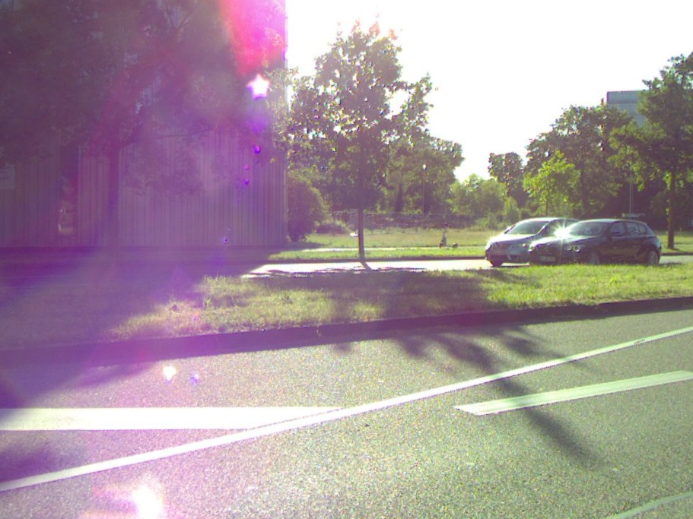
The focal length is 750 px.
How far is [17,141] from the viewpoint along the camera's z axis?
20.2m

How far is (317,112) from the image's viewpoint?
27509mm

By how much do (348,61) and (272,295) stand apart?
18973mm

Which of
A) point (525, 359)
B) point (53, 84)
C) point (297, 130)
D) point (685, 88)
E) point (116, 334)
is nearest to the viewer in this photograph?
point (116, 334)

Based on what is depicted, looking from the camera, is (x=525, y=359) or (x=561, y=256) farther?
(x=561, y=256)

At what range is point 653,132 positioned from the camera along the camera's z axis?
40365mm

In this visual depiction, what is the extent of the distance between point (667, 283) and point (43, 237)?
22.4 metres

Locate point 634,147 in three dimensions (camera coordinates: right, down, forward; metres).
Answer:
(14.68, -5.69, 41.16)

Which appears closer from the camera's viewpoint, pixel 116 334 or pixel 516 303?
pixel 116 334

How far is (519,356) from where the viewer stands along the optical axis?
25.4ft

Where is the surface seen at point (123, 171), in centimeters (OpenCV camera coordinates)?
(-920, -346, 2984)

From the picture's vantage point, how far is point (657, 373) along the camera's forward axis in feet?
23.6

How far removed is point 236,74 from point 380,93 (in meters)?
8.83

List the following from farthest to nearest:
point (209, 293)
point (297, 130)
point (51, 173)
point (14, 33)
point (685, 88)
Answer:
point (685, 88) → point (51, 173) → point (297, 130) → point (14, 33) → point (209, 293)

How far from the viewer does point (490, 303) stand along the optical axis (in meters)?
10.4

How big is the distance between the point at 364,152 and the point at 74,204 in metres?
11.6

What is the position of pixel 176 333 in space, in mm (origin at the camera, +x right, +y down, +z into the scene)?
(-1712, 723, 7413)

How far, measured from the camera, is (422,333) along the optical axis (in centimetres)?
862

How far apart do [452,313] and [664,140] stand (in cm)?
3542

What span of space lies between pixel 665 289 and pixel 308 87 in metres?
16.2

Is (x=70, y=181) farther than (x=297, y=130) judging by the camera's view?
Yes

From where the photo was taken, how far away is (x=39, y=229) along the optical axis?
27812 millimetres

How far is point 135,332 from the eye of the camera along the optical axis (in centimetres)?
713
